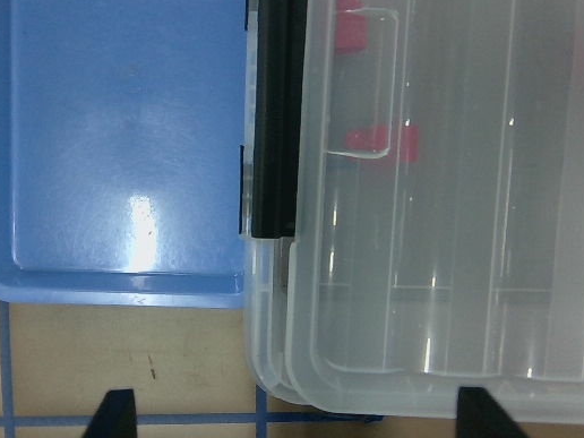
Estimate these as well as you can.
> Where does the red block @ 380,139 sit laterally compared with the fingertips? Tell me briefly.
0.065 m right to line up with the red block @ 380,139.
> How far is the tray @ 121,123 beyond where the jaws currently end, along the gripper axis? Tell me briefly.
0.319 m in the pointing direction.
> In the approach direction, what's the distance between the fingertips and the latch @ 273,89? Tell me briefly.
Still 0.150 m.
